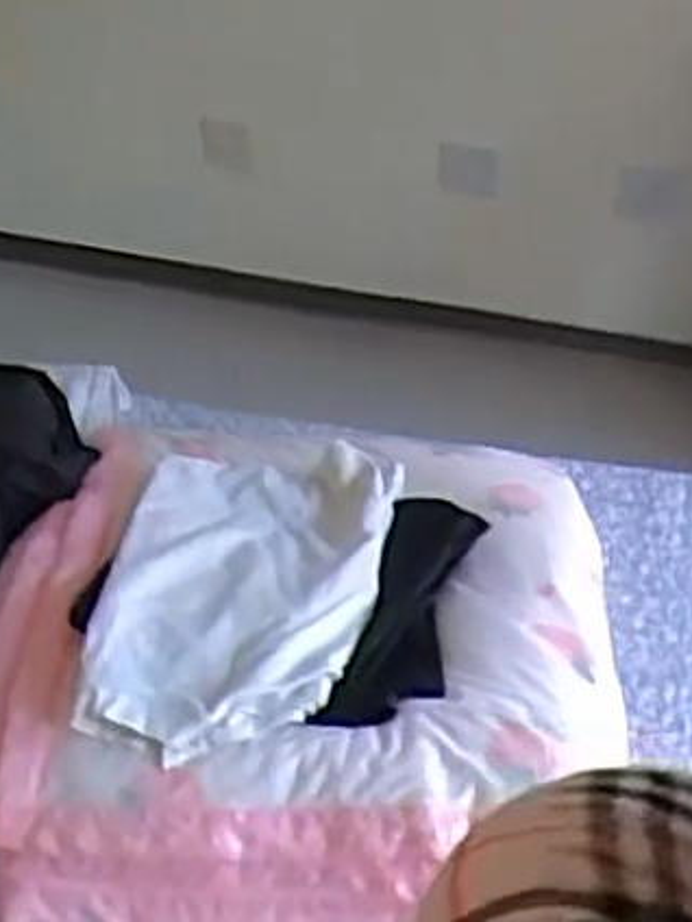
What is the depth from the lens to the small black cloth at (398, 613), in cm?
105.1
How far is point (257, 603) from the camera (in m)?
1.04
